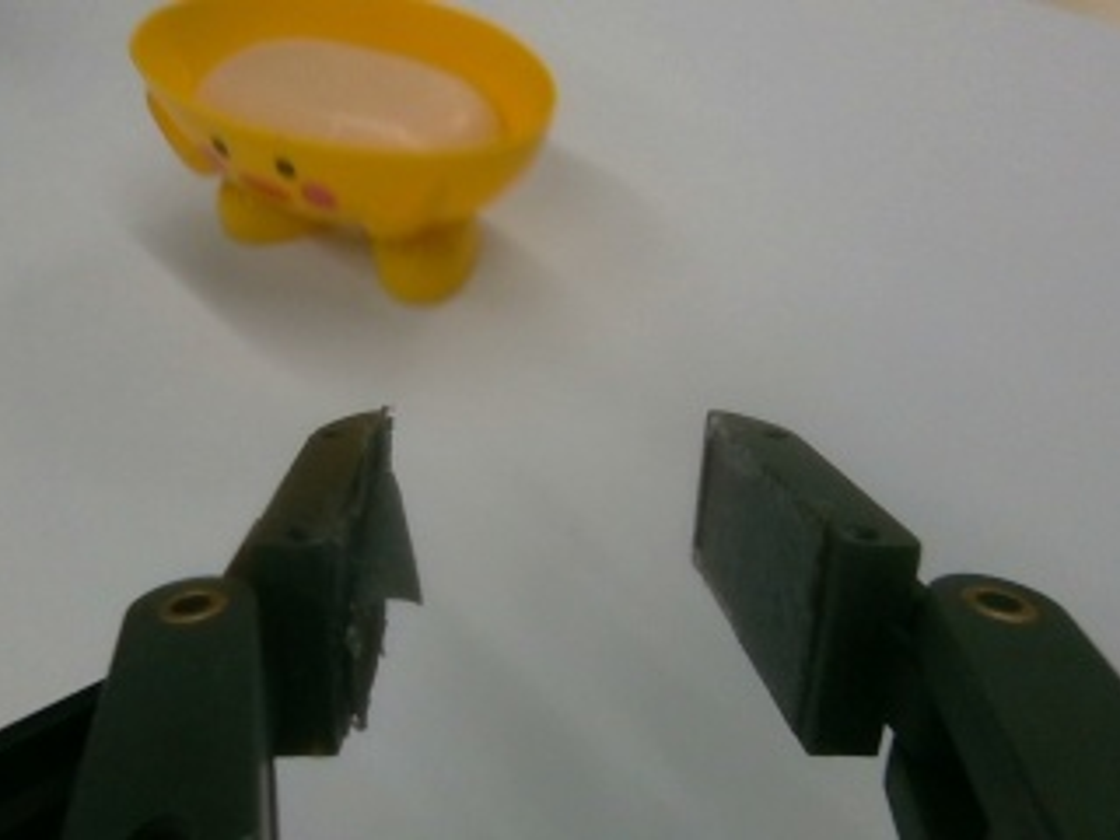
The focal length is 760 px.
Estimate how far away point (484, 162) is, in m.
0.200
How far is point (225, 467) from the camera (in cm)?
19.6
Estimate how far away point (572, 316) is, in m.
0.220
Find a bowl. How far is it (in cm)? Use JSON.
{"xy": [348, 106], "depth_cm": 23.3}
